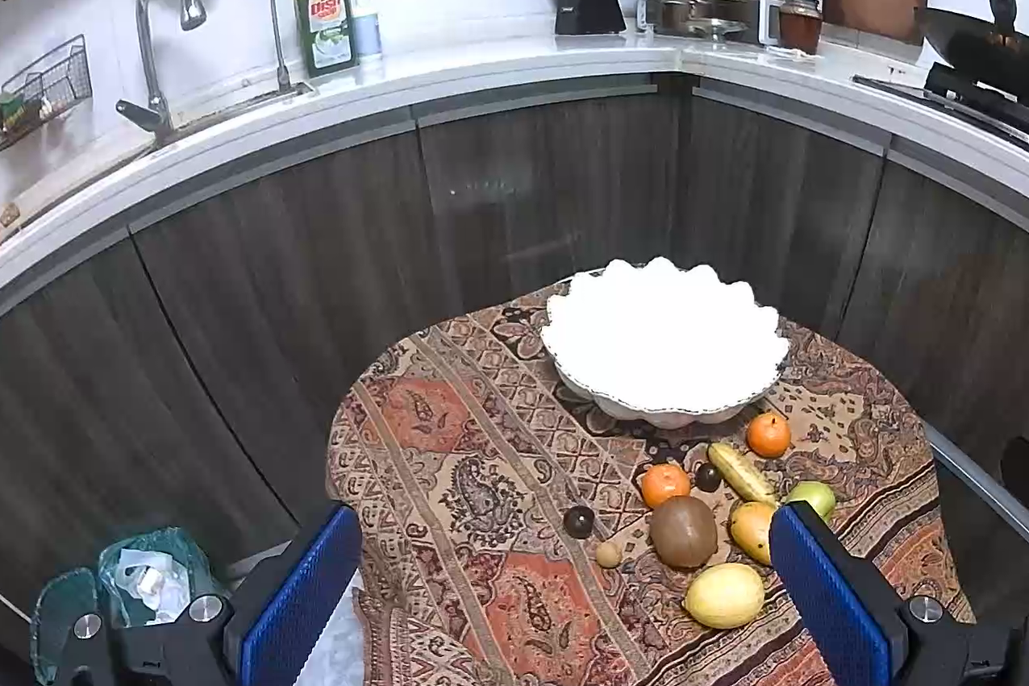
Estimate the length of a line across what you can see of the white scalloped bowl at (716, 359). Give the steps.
Actual span ~ 27.6 cm
Edge pixels: (549, 319), (781, 366)
Span in the image = sqrt((781 - 549)**2 + (366 - 319)**2) = 237 px
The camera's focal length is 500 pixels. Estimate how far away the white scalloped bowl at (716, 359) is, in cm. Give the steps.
Depth = focal length * actual span / span in the image = 500 * 27.6 / 237 = 58.2 cm
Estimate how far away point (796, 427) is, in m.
0.514
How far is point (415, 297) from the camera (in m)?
0.712
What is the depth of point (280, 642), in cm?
6.7
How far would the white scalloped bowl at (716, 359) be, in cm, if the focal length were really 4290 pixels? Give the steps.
Depth = focal length * actual span / span in the image = 4290 * 27.6 / 237 = 499.6 cm
